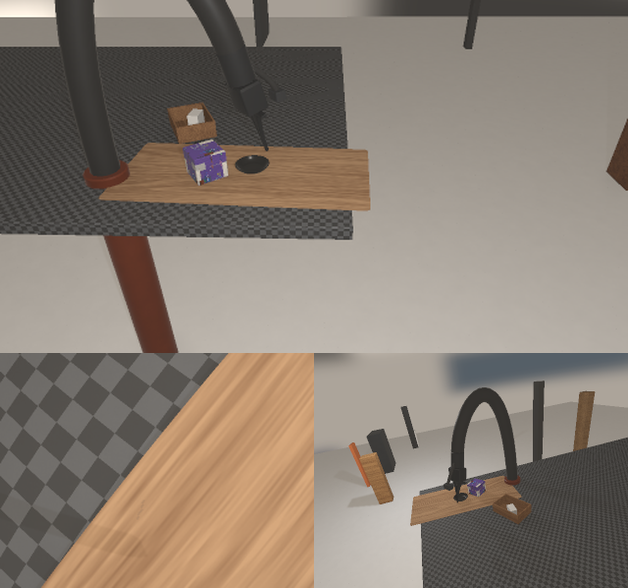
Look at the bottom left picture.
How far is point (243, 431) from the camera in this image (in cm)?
12.3

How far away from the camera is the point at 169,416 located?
0.421 ft

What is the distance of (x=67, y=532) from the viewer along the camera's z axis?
13.5 centimetres

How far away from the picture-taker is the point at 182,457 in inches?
4.99

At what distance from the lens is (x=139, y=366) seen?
0.425 ft

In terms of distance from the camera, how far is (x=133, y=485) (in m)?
0.13

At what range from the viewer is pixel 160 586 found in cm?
12.9

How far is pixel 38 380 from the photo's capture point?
136 mm

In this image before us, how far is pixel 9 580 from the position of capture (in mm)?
139

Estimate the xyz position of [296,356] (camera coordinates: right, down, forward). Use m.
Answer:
(0.052, -0.042, 0.120)
